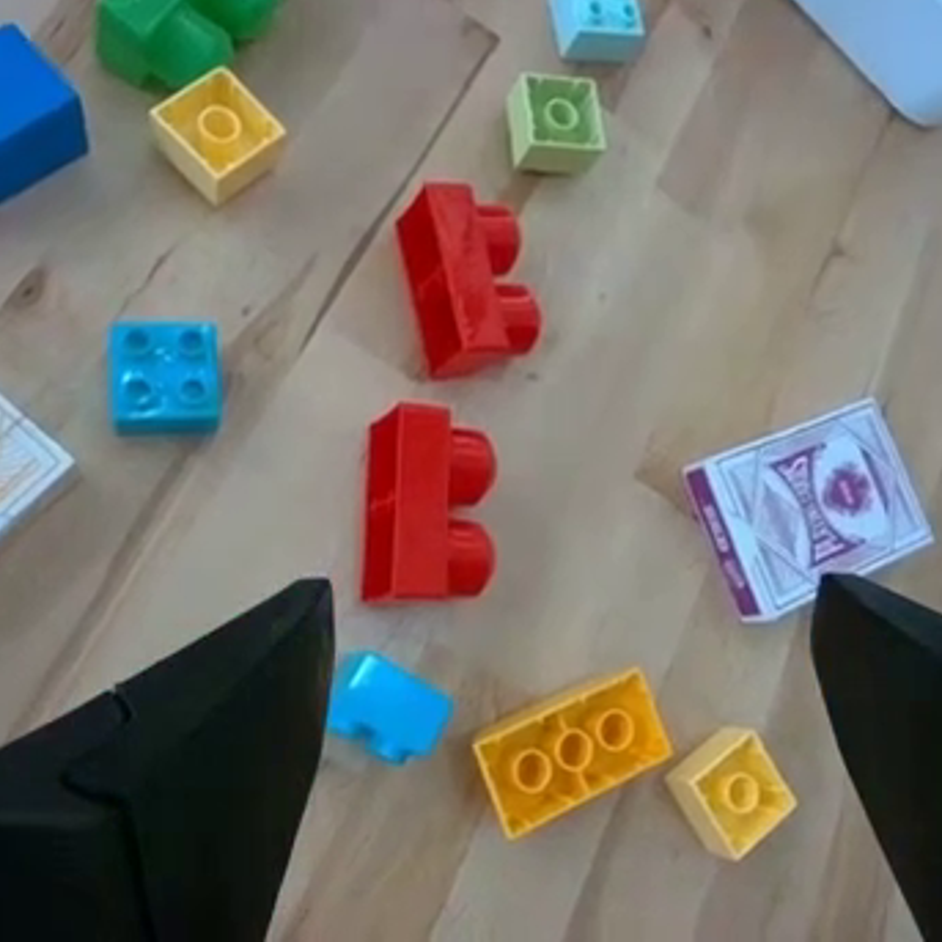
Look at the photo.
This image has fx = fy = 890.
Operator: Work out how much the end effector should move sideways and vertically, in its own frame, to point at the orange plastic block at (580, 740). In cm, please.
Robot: Right: 2 cm, then down: 13 cm
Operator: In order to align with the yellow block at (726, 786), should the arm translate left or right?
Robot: Right
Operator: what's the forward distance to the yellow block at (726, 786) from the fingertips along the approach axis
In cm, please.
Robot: 16 cm
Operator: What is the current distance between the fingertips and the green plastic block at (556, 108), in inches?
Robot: 11 in
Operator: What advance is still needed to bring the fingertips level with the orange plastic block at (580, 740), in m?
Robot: 0.15 m
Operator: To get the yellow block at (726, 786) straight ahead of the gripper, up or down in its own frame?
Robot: Down
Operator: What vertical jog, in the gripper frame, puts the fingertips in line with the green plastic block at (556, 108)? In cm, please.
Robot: Up: 6 cm
